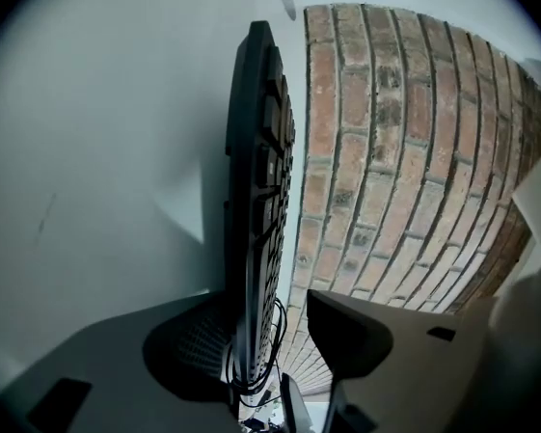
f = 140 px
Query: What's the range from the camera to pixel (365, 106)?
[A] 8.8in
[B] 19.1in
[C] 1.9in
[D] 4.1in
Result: A
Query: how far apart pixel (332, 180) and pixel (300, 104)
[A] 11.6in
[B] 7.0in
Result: B
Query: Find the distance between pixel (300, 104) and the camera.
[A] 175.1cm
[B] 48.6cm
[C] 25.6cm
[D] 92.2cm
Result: C
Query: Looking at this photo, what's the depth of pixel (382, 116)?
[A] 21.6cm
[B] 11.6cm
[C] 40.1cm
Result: A
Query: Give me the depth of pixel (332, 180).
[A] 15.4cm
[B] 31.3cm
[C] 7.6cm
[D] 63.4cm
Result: B
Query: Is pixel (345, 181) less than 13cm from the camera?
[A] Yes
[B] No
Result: B
